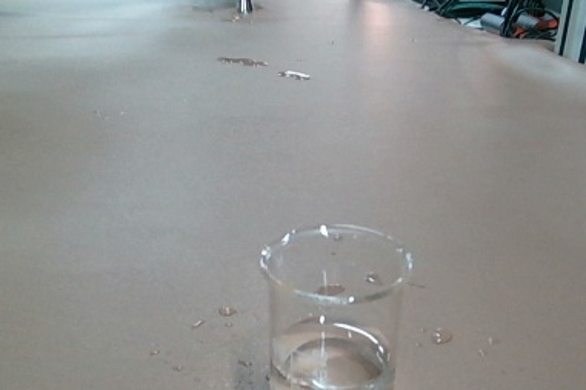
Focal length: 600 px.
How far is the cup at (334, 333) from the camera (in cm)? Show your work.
Actual size ≈ 4.5 cm
Opposite edges: (271, 333), (396, 333)
Apparent size = 396 - 271 = 125 px
Distance from the camera = focal length * actual size / apparent size = 600 * 4.5 / 125 = 21.6 cm
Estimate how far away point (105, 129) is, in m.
0.509
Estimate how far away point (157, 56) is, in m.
0.795
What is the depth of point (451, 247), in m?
0.336
